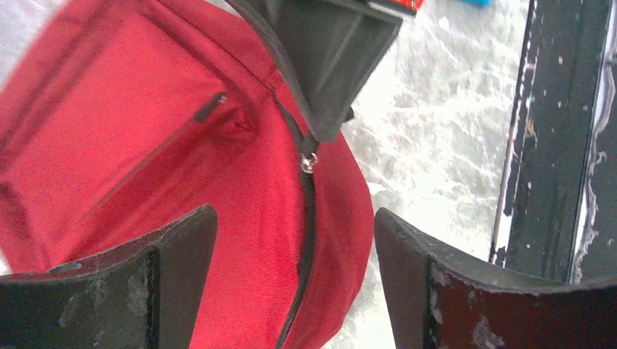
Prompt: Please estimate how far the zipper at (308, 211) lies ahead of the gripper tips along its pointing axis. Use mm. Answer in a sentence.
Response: Ignoring sideways offset, the zipper at (308, 211) is ahead of the fingertips along the gripper's axis by 29 mm.

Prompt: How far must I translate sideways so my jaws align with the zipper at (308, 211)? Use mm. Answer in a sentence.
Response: In the left-right direction, the zipper at (308, 211) is displaced from the claw by 7 mm right.

